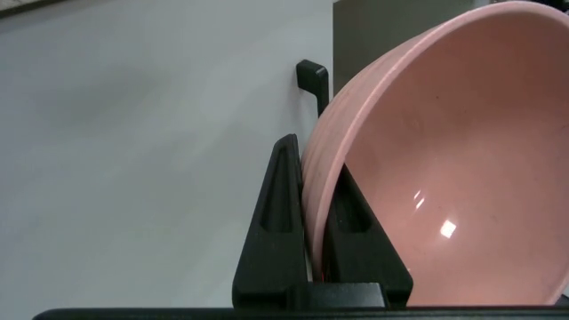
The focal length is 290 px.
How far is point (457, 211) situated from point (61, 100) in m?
0.188

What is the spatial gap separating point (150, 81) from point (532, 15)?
0.141m

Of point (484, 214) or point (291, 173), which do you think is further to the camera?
point (484, 214)

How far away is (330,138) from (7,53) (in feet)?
0.341

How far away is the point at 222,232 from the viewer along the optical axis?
0.712 feet

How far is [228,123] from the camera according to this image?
0.172 meters

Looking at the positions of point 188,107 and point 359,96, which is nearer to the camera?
point 359,96

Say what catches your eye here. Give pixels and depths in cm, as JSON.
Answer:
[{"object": "bowl", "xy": [445, 169], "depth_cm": 15.3}]

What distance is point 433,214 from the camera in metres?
0.156

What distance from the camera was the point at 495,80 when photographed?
12.0 cm

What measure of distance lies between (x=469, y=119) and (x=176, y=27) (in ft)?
0.466

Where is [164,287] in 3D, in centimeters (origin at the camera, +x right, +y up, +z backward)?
(-8.1, -8.1, -19.5)

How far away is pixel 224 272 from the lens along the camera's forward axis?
0.796 feet

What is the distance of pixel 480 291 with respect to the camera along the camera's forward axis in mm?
146

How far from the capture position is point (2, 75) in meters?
0.091

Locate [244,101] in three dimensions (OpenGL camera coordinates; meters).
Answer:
(-0.025, 0.040, -0.175)

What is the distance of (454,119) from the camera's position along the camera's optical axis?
0.459 feet
